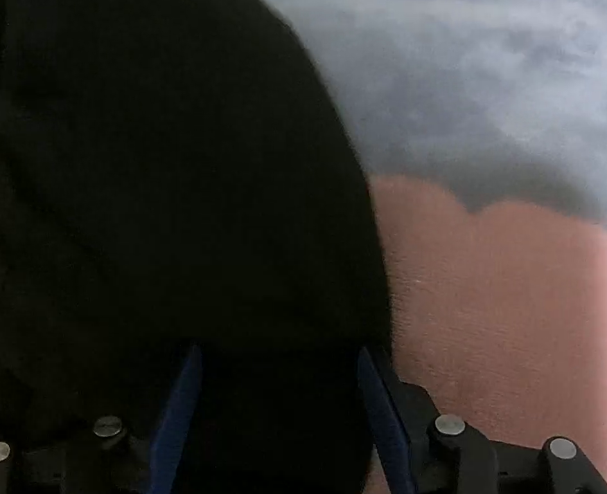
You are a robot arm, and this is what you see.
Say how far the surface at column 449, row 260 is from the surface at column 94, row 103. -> 11.8 cm
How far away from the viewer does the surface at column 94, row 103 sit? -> 10.9 cm
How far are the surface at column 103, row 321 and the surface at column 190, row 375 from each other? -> 3.5 cm
